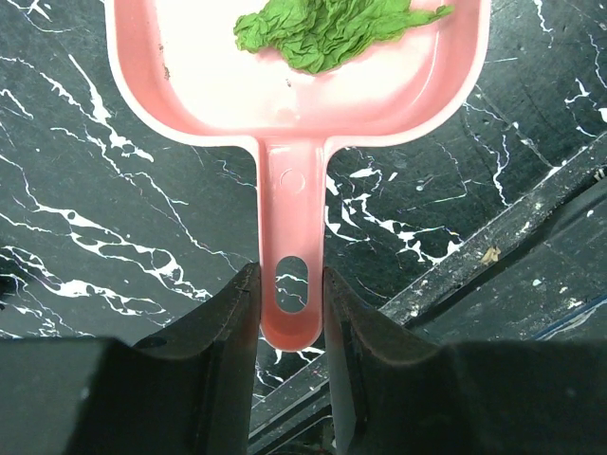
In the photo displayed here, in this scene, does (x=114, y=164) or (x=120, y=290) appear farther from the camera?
(x=120, y=290)

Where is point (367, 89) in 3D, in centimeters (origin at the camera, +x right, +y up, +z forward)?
(3.2, 6.3, 16.6)

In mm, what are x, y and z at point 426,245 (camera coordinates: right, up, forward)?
(79, -9, 226)

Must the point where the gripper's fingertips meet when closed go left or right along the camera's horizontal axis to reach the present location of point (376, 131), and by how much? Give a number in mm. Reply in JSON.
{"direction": "right", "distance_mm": 36}

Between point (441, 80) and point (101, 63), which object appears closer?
point (441, 80)

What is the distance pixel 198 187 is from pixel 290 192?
0.101 meters

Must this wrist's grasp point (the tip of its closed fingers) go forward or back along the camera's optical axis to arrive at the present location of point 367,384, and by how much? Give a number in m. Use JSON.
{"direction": "back", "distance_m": 0.095}

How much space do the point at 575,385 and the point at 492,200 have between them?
0.198 metres

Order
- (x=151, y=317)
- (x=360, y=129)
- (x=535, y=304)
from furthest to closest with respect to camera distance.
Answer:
(x=151, y=317) > (x=535, y=304) > (x=360, y=129)

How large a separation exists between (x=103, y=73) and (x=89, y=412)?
204 millimetres

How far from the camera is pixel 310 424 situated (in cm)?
33.0

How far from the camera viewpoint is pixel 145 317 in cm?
27.7

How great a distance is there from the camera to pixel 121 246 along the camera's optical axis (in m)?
0.246

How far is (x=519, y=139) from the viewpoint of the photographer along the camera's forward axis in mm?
190

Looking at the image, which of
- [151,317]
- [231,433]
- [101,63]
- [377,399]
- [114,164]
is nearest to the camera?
[377,399]

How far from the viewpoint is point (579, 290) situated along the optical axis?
23.7cm

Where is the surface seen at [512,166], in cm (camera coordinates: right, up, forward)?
(11.6, 3.4, 19.8)

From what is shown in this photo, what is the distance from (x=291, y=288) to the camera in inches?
9.91

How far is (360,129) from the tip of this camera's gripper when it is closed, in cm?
7.2

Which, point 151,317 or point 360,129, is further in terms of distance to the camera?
point 151,317

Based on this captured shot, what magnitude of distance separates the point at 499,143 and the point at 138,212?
0.211 metres

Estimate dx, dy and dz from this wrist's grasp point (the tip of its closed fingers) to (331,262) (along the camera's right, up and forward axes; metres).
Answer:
(0.024, -0.002, 0.089)

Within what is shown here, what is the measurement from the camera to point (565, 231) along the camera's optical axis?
219 millimetres

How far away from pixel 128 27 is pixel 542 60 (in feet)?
0.600

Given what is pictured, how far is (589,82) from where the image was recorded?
0.572 ft

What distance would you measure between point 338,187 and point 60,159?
0.539 feet

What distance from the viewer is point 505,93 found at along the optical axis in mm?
180
